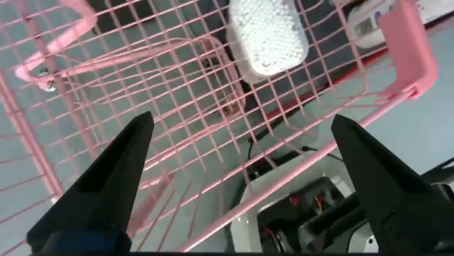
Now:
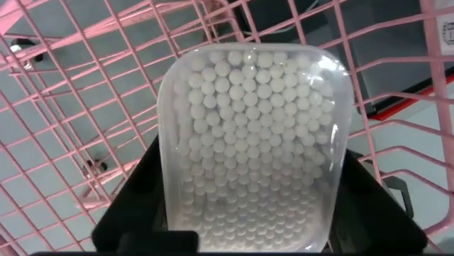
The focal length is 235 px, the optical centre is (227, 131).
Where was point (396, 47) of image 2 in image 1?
[337, 38]
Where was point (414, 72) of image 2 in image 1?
[350, 52]
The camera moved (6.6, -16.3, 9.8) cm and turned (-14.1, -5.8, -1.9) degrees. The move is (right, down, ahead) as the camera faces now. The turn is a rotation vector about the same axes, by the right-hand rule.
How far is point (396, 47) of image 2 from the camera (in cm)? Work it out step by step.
In image 1: (337, 38)
Lens distortion: small
With the camera's turn undone = (337, 38) rotated by (14.1, 5.8, 1.9) degrees = (392, -41)
Parallax in y = -41 - 47 = -88 px
Pixels from centre = -41 - 131 = -172 px
Depth = (focal length * move down - pixels from centre * move ahead) / parallax = (235 * (-16.3) - (-172) * 9.8) / (-88) = (-3830.5 - (-1685.6)) / (-88) = -2144.9 / (-88) = 24.4 cm
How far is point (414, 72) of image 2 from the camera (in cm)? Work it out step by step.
In image 1: (350, 52)
Lens distortion: small
With the camera's turn undone = (350, 52) rotated by (14.1, 5.8, 1.9) degrees = (405, -23)
Parallax in y = -23 - 72 = -95 px
Pixels from centre = -23 - 131 = -154 px
Depth = (focal length * move down - pixels from centre * move ahead) / parallax = (235 * (-16.3) - (-154) * 9.8) / (-95) = (-3830.5 - (-1509.2)) / (-95) = -2321.3 / (-95) = 24.4 cm
